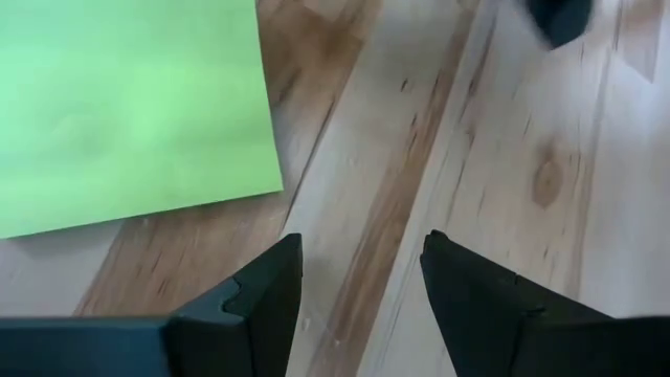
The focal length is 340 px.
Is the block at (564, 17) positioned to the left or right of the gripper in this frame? From what I can see, right.
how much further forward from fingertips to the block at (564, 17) 0.032 m from the fingertips.
